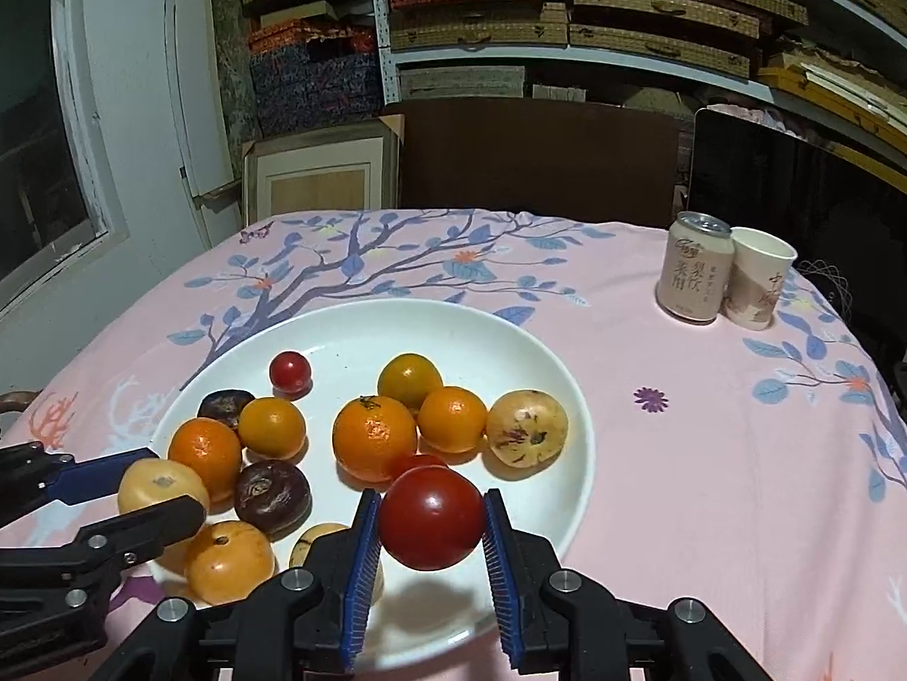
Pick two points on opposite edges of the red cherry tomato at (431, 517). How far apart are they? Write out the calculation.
Physical size: about 2.9 cm
Edges: (431, 465), (431, 570)
Size in pixels = 570 - 465 = 105 px
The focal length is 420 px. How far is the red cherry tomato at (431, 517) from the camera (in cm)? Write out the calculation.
Distance from the camera = focal length * physical size / size in pixels = 420 * 2.9 / 105 = 11.6 cm
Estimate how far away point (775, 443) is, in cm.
21.5
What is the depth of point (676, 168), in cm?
90.9
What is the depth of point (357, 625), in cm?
7.2
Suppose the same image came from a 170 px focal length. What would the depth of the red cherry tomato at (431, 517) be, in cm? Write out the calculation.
Distance from the camera = focal length * physical size / size in pixels = 170 * 2.9 / 105 = 4.7 cm
